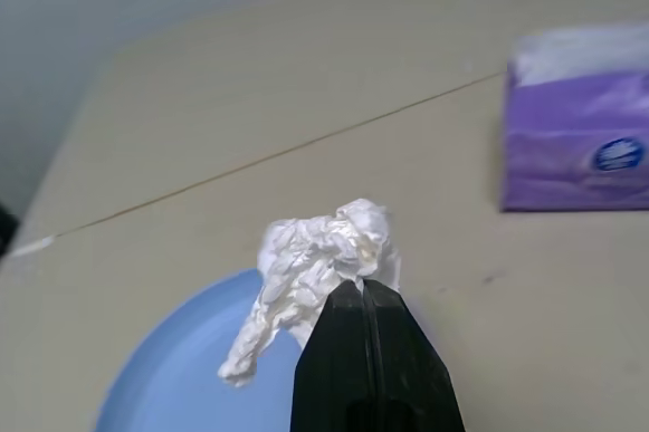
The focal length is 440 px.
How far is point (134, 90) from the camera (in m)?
0.664
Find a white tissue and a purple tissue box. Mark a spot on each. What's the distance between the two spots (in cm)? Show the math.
White tissue: at (307, 256), depth ≈ 12.9 cm
Purple tissue box: at (594, 142), depth ≈ 23.8 cm
Offset across the image ≈ 16.5 cm
Depth offset = 23.8 - 12.9 = 10.9 cm
Distance = √(offset across the image² + depth offset²) = √(16.5² + 10.9²) = 19.8 cm
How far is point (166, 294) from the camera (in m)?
0.342
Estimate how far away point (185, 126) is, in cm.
52.5
